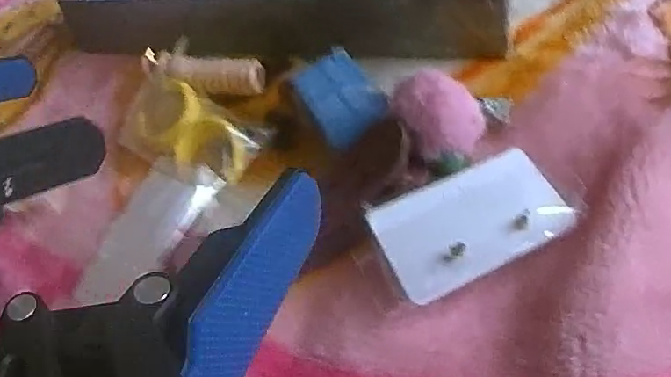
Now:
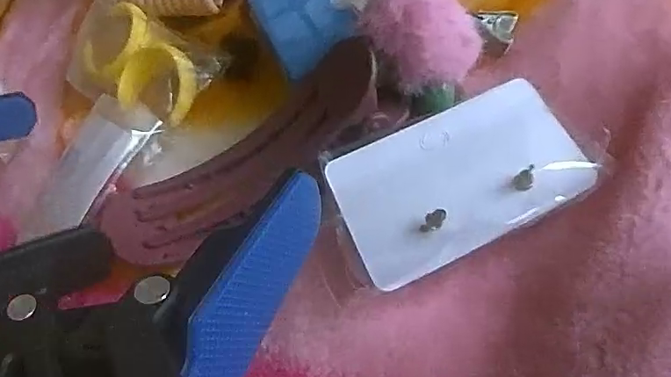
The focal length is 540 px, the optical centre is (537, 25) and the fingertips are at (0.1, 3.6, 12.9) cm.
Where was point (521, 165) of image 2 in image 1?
[519, 211]
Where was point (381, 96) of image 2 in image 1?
[410, 163]
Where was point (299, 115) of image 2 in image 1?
[343, 178]
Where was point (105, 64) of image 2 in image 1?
[160, 132]
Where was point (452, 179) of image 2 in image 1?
[467, 221]
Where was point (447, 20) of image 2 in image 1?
[459, 104]
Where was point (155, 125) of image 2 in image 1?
[219, 184]
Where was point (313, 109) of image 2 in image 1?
[355, 173]
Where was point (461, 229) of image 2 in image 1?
[476, 258]
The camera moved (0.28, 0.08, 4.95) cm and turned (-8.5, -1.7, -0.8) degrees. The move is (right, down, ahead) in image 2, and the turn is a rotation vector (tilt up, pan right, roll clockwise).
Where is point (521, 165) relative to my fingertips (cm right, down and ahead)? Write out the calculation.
In image 1: (519, 211)
Lens distortion: too large to triangulate
Estimated depth ~ 13.2 cm
Right of the camera = (x - centre x) * depth / focal length = (521 - 537) * 13.2 / 540 = -0.4 cm
Down from the camera = (y - centre y) * depth / focal length = (165 - 25) * 13.2 / 540 = 3.4 cm
Offset = (right, down, depth) - fingertips = (-0.4, 3.4, 13.2) - (0.1, 3.6, 12.9) = (-0.5, -0.2, 0.3) cm
If I closed now, would that point be between the fingertips? yes
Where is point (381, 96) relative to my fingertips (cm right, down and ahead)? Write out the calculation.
In image 1: (410, 163)
Lens distortion: small
Corrected for the turn = (410, 163) rotated by (8.5, 1.7, 0.8) degrees = (429, 78)
Disparity in x = 429 - 381 = 48 px
Pixels from centre = 429 - 537 = -108 px
Depth = (focal length * move right - pixels from centre * move ahead) / disparity = (540 * 0.28 - (-108) * 4.95) / 48 = (151.2 - (-534.6)) / 48 = 685.8 / 48 = 14.3 cm
Right of the camera ~ -4.3 cm
Down from the camera ~ 1.9 cm
Offset = (right, down, depth) - fingertips = (-4.3, 1.9, 14.3) - (0.1, 3.6, 12.9) = (-4.4, -1.7, 1.4) cm
If I closed now, would that point be between the fingertips? no
